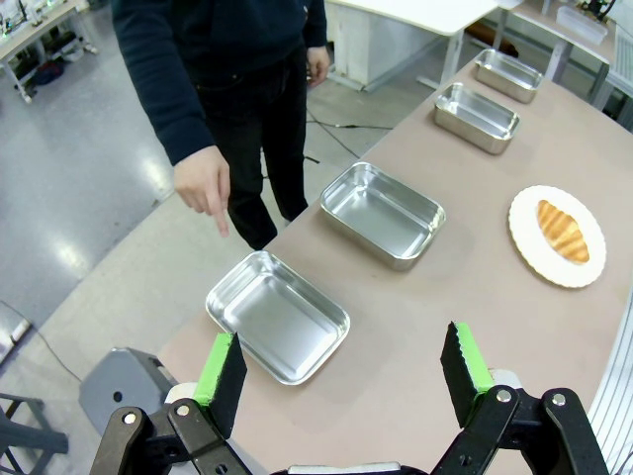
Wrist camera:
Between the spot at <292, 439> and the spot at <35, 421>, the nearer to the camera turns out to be the spot at <292, 439>.
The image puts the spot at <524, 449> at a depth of 8 centimeters.
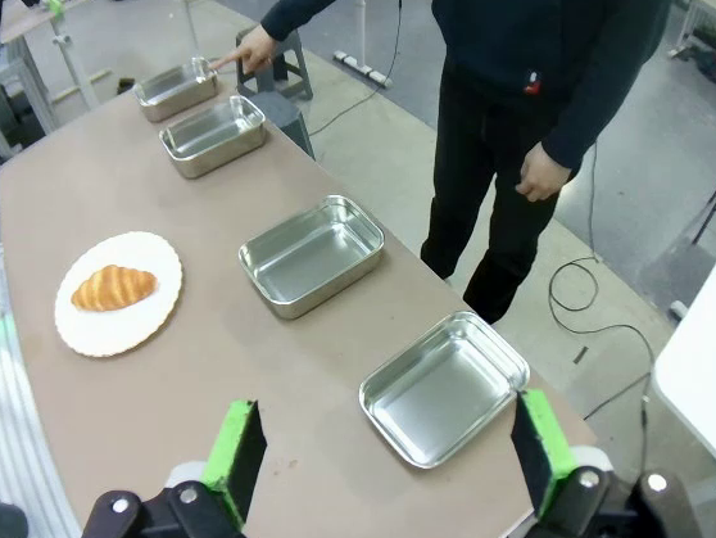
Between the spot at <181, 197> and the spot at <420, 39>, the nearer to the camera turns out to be the spot at <181, 197>.
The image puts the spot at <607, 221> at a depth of 190 centimeters.
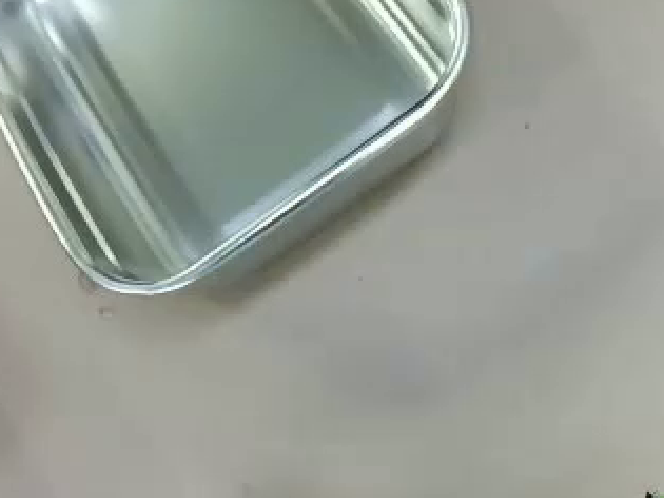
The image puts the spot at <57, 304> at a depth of 26 centimeters.
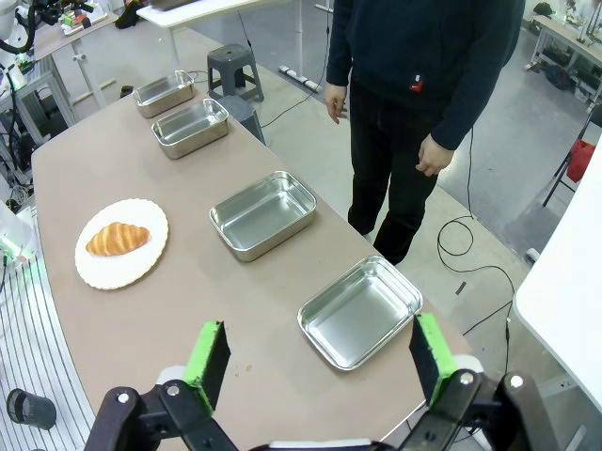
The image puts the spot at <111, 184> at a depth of 75 centimeters.
